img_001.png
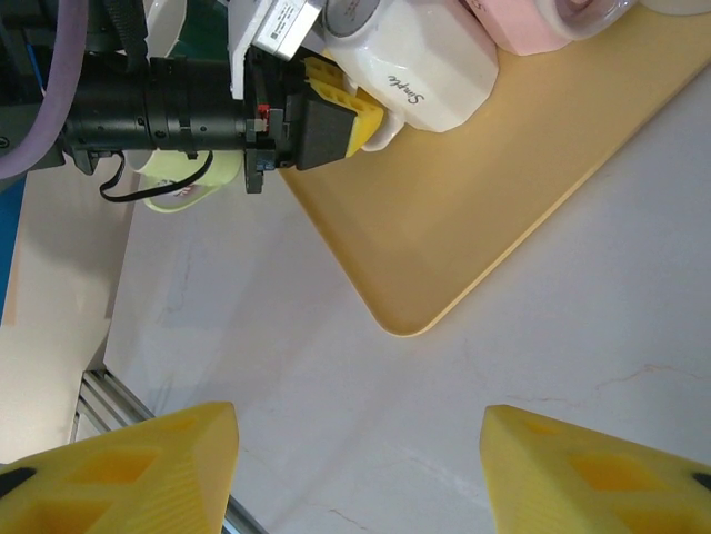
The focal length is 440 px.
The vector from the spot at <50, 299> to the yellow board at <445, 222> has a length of 26 in.
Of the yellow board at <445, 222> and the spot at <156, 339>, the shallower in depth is the yellow board at <445, 222>.
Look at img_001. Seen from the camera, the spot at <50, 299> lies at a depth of 27 in.
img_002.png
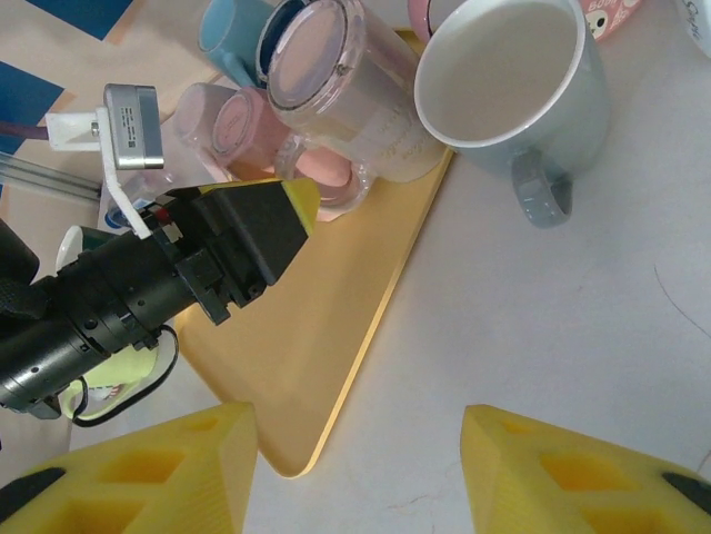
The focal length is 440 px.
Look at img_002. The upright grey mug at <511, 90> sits 8 in from the camera.
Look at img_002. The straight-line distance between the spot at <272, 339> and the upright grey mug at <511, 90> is 12 in.
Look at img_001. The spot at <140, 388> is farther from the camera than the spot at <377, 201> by 10 in.
